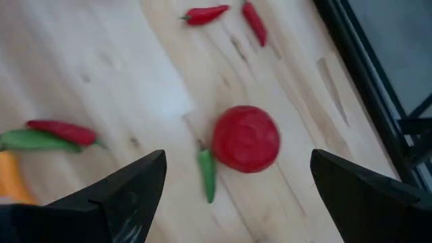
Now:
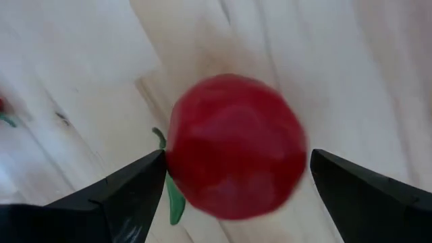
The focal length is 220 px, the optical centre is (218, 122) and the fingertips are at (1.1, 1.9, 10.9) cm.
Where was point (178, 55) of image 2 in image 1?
[205, 103]
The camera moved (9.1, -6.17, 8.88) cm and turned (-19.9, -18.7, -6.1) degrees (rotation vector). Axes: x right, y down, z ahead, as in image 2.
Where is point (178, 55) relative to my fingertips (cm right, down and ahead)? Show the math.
Same point in image 1: (205, 103)
Lens distortion: small
Without the rotation = (205, 103) rotated by (19.9, 18.7, 6.1) degrees = (288, 20)
Disparity in x = 288 - 178 = 110 px
Pixels from centre = 288 - 218 = 70 px
Depth = (focal length · move right - pixels from centre · move ahead) / disparity = (220 · 9.1 - 70 · 8.88) / 110 = (2002 - 621.6) / 110 = 1380.4 / 110 = 12.5 cm
Right of the camera = (x - centre x) · depth / focal length = (178 - 218) · 12.5 / 220 = -2.3 cm
Down from the camera = (y - centre y) · depth / focal length = (55 - 122) · 12.5 / 220 = -3.8 cm
From the fingertips = (right, down, depth) - fingertips = (-2.3, -3.8, 12.5) - (1.1, 1.9, 10.9) = (-3.4, -5.7, 1.6) cm
Between the fingers? no
